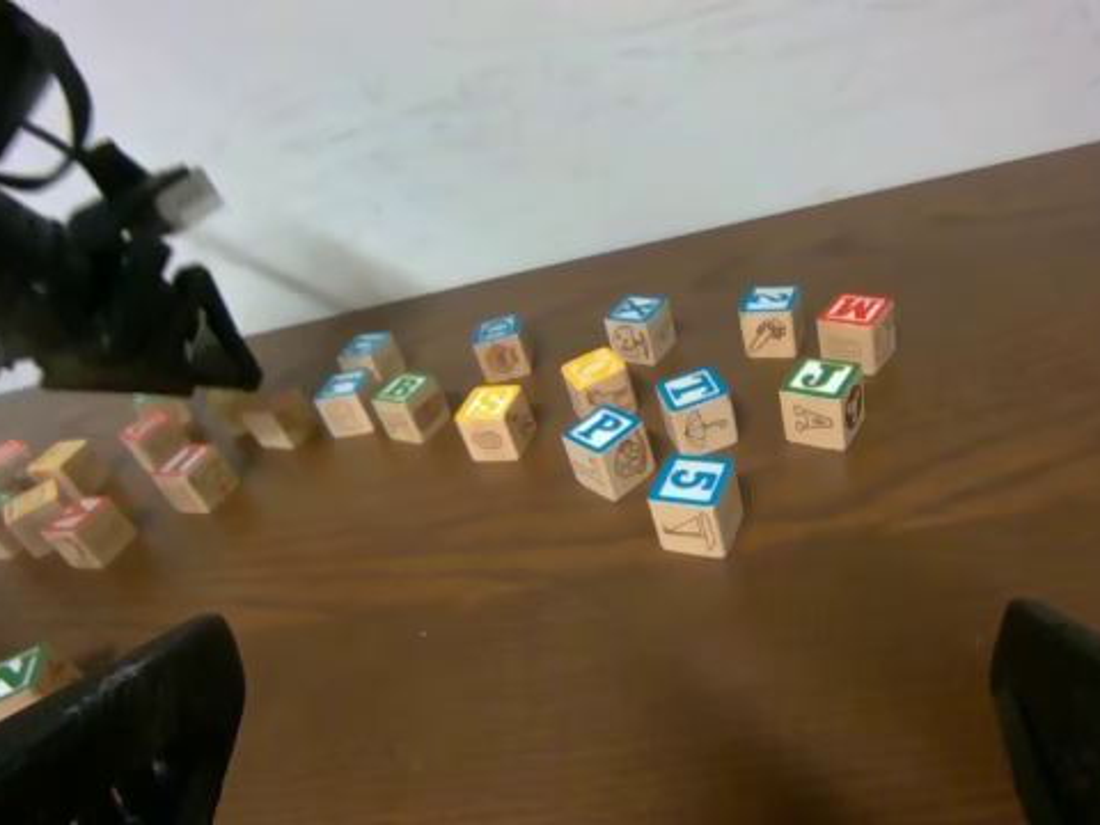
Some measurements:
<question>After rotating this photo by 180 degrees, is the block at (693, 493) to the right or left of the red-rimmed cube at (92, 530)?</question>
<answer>left</answer>
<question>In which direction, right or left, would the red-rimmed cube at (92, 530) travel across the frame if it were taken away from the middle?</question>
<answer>left</answer>
